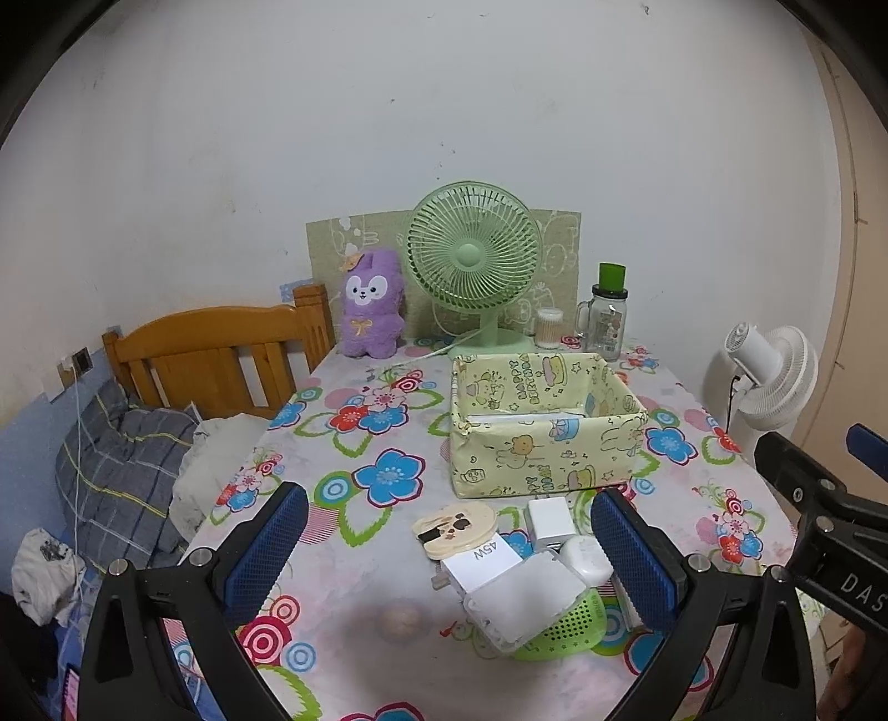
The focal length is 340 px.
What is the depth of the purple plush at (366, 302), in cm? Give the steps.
True size ≈ 11.4 cm
Opposite edges: (343, 301), (399, 304)
Size in the image = sqrt((399 - 343)^2 + (304 - 301)^2) = 56 px
Distance = focal length * true size / size in the image = 340 * 11.4 / 56 = 69.2 cm
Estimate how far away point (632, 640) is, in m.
0.187
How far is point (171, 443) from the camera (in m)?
0.690
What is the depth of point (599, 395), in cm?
40.4
